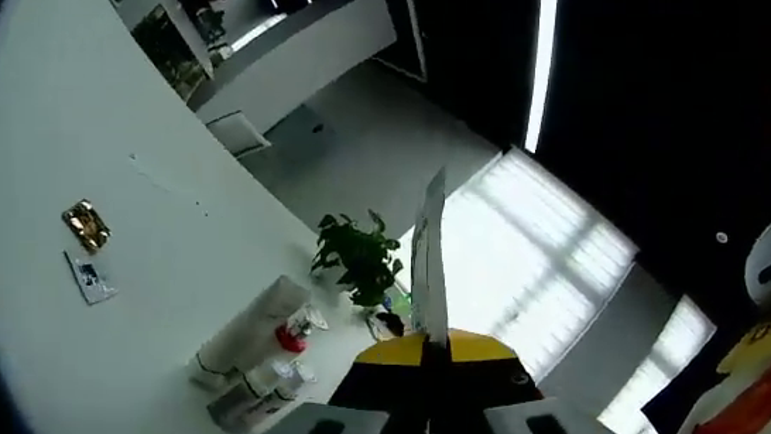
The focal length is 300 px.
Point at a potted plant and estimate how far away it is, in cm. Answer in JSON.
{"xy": [360, 252], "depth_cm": 101.9}
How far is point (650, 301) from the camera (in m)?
2.088
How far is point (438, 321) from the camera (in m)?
0.103
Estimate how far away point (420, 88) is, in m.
3.649
